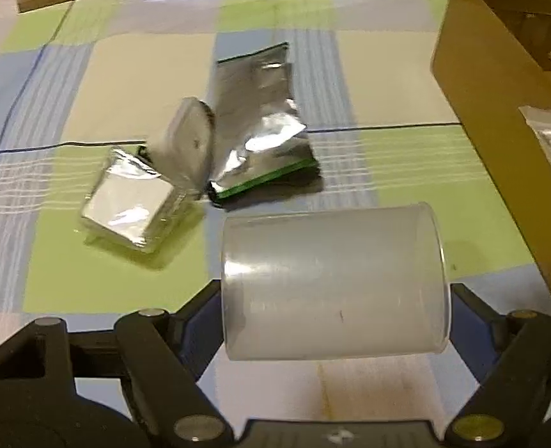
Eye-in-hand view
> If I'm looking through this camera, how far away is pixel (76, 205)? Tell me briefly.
Pixel (76, 205) sits about 38.6 cm away.
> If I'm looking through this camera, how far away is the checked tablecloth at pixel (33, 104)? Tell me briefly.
The checked tablecloth at pixel (33, 104) sits about 45.5 cm away.
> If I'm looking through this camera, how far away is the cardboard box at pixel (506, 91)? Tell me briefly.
The cardboard box at pixel (506, 91) sits about 36.1 cm away.
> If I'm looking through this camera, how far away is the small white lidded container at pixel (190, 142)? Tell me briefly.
The small white lidded container at pixel (190, 142) sits about 37.7 cm away.
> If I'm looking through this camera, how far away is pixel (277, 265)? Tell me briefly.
Pixel (277, 265) sits about 14.6 cm away.
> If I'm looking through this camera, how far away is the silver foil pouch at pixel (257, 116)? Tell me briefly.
The silver foil pouch at pixel (257, 116) sits about 38.2 cm away.
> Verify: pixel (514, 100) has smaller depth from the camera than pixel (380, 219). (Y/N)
N
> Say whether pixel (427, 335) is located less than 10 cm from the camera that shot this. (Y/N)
N
